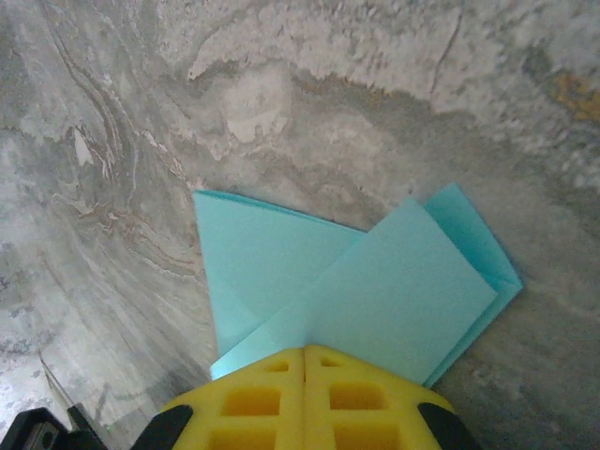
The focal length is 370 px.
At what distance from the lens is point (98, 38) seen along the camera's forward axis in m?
0.130

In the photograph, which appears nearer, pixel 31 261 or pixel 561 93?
pixel 561 93

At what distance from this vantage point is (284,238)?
3.38 inches

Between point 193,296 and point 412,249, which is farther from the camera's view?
point 193,296

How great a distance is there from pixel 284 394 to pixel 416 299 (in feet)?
0.098

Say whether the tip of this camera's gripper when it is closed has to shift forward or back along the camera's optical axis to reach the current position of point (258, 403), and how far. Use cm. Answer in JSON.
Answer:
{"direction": "back", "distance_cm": 2.1}

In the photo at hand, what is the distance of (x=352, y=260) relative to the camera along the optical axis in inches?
2.85

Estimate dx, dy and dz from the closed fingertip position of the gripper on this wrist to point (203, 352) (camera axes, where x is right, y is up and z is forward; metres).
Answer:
(-0.039, -0.014, 0.047)

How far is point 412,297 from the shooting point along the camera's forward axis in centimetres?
6.5

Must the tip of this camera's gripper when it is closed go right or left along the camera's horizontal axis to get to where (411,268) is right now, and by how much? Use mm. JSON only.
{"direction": "right", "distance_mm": 18}

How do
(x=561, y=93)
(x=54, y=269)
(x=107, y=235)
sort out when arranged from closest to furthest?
(x=561, y=93) < (x=107, y=235) < (x=54, y=269)

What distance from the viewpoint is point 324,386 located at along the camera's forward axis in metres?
0.070

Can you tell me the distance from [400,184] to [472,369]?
3.5 cm

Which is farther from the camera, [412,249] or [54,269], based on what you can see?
[54,269]

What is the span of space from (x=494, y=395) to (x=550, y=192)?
36 mm

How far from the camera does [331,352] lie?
85 millimetres

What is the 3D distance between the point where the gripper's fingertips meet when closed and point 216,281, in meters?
0.036

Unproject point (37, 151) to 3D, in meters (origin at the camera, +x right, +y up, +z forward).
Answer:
(-0.175, 0.049, 0.241)

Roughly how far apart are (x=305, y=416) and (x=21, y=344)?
29.91 inches

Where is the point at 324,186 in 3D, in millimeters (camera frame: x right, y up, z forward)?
(5, 8, 75)

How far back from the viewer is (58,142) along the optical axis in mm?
201

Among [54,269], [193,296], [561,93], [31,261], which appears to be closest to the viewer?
[561,93]

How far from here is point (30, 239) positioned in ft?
1.200

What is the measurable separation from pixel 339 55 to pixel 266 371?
0.208ft

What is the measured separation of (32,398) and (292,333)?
30.50 inches

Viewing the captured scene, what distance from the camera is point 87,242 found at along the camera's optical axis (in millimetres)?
216

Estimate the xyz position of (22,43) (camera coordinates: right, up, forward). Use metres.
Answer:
(-0.152, 0.099, 0.198)
